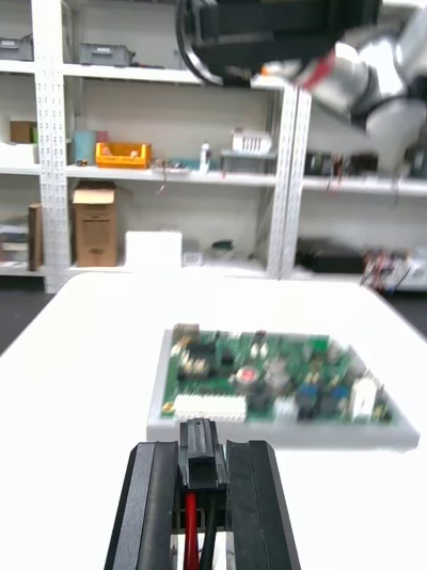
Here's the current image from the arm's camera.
[request] For the surface at x=201, y=318 and the surface at x=76, y=552, how much farther from the camera is the first?
[reply] by 0.46 metres
[request] State how much farther from the camera the surface at x=65, y=188 is than the surface at x=368, y=59.
[reply] 2.06 metres, approximately.
[request] Give the depth of the surface at x=211, y=135 relative to the camera.
[reply] Somewhere near 2.99 metres.
[request] For the surface at x=362, y=223 and the surface at x=25, y=81, which is farther from the camera?
[reply] Probably the surface at x=362, y=223.
